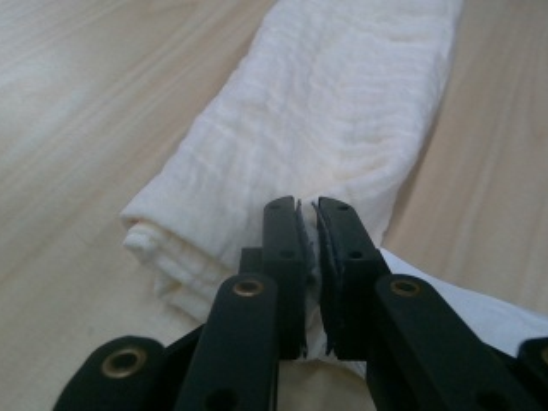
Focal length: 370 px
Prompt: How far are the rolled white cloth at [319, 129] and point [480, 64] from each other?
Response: A string stretched from the rolled white cloth at [319, 129] to point [480, 64] would measure 100mm.

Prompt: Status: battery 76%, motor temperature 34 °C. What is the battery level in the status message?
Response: The battery level is 76%.

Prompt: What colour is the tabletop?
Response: Light wood, pale beige

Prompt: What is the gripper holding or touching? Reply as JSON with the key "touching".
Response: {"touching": "folded white cloth"}

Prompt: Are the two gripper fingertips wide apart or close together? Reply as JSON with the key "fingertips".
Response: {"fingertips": "close together"}

